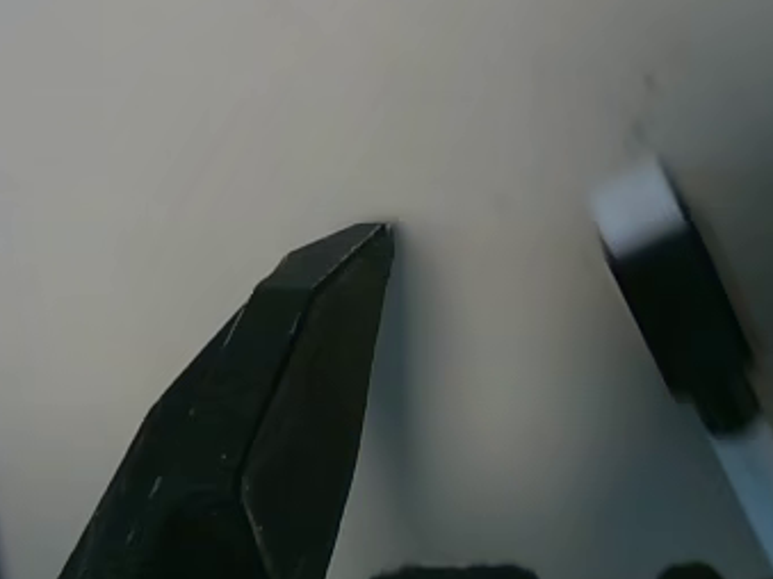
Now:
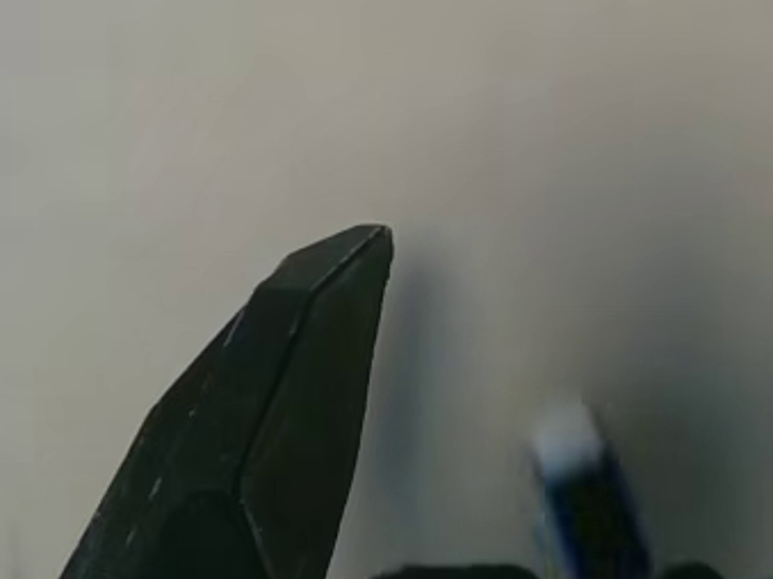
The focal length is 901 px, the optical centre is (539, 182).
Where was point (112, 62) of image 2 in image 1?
out of view
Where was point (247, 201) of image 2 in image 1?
out of view
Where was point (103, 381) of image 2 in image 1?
out of view
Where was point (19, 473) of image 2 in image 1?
[677, 7]
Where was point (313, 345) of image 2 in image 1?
on the gripper
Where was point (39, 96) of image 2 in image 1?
out of view
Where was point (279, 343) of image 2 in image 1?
on the gripper
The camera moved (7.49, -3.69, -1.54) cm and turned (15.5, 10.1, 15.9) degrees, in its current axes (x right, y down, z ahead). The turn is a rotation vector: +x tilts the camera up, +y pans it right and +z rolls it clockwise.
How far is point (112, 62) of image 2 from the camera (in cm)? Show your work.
Match in image 1: out of view, so can't triangulate
Estimated depth: about 13.9 cm
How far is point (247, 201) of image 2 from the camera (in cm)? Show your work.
Match in image 1: out of view, so can't triangulate
Estimated depth: about 14.4 cm
